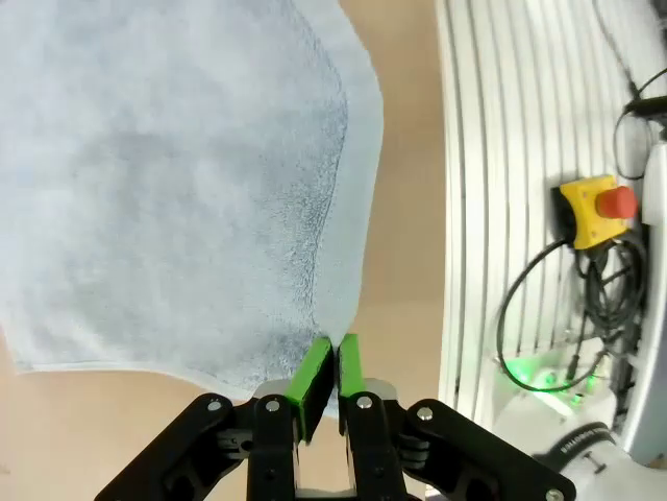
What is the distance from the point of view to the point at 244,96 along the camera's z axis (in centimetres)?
21.2

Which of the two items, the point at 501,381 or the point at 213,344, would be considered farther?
the point at 501,381

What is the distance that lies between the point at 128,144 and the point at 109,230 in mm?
60

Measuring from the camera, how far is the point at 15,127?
0.673 ft

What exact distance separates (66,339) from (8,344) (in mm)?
72

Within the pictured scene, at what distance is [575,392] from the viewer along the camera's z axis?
406 mm

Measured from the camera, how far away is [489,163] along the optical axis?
1.329 feet

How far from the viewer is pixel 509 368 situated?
1.483 ft

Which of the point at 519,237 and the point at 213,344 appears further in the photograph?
the point at 519,237

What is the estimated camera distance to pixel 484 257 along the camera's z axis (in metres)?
0.428

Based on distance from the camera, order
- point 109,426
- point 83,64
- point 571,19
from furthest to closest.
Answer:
1. point 571,19
2. point 109,426
3. point 83,64

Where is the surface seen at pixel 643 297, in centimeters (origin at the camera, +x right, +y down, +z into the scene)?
(49.0, 6.2, 44.7)

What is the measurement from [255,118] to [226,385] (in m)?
0.181

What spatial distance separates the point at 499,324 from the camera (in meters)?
0.440

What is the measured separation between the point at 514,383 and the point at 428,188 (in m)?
0.355

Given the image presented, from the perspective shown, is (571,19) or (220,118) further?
(571,19)

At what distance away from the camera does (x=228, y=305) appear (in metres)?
0.243

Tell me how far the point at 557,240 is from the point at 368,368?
324 millimetres

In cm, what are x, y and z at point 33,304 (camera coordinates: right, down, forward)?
(-23.4, 3.6, 23.1)

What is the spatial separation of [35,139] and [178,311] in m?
0.174

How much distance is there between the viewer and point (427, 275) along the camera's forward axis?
276 mm

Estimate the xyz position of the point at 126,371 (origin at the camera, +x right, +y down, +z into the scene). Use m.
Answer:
(-0.166, 0.091, 0.268)

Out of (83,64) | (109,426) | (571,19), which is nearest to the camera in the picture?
(83,64)
